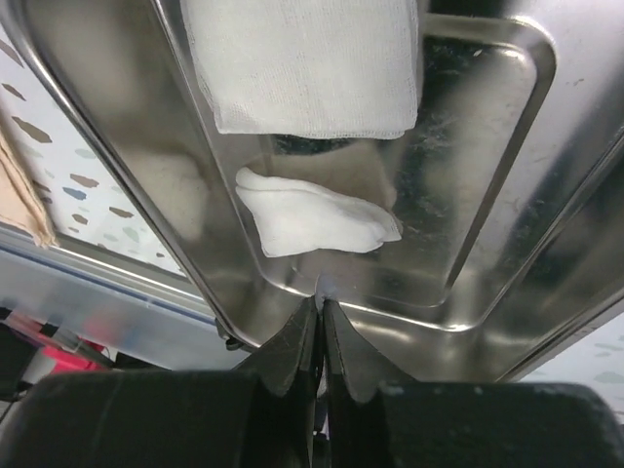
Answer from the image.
**Checking: how far is the spot at pixel (225, 198) from the spot at pixel (533, 216) (inches)? No need to be exact. Say it as you would aloud.**
Six inches.

**What's the range from the camera to the spot at pixel (205, 245) (inches)? No need to be exact. Say it as you would aloud.**
Seven inches.

**Is the spot at pixel (202, 232) nearer the camera than the spot at pixel (96, 49), or is it the reverse?**
The spot at pixel (96, 49).

